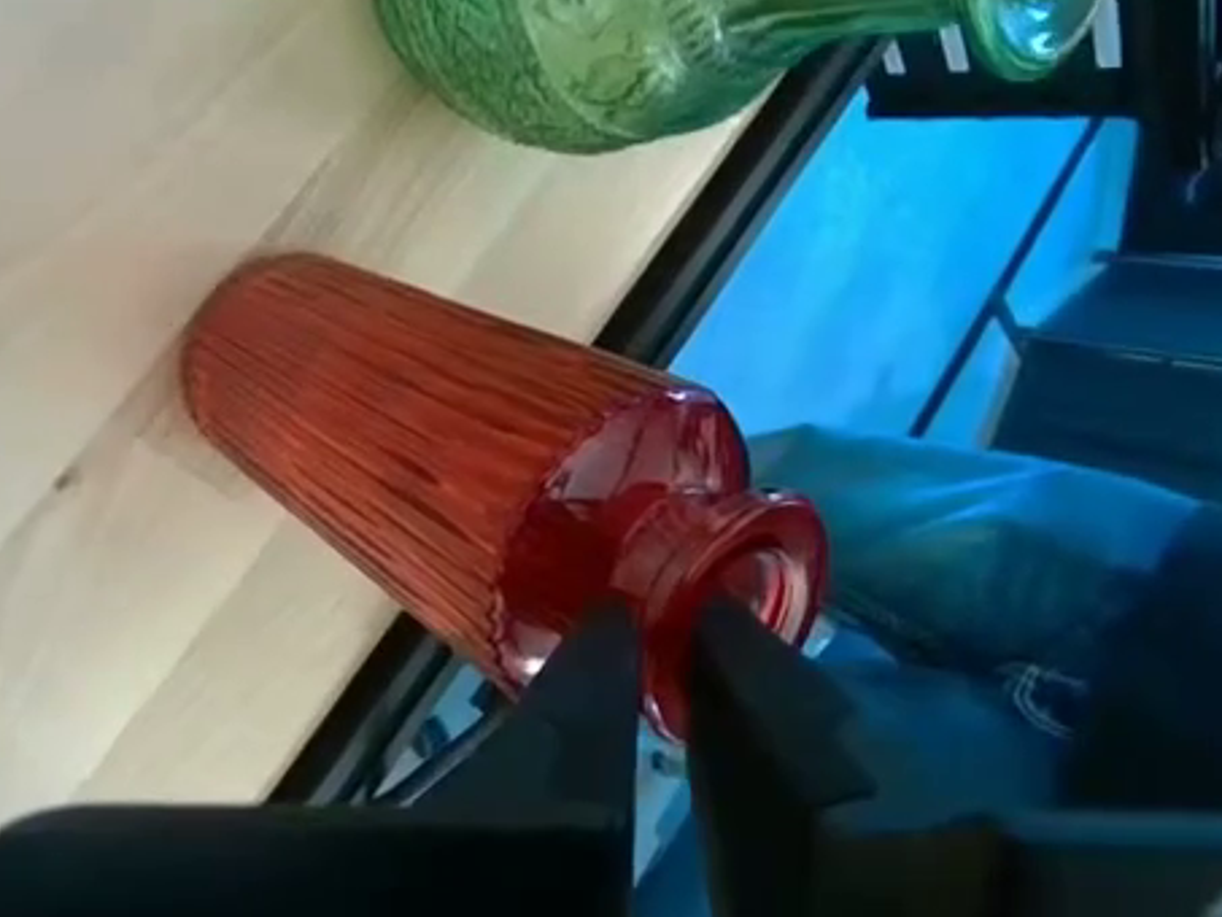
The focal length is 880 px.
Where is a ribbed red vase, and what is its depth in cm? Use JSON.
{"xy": [516, 470], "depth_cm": 11.7}
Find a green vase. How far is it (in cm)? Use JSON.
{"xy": [589, 66], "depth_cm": 16.2}
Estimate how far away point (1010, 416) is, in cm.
225.6
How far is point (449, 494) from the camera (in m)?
0.123
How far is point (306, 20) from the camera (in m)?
0.176
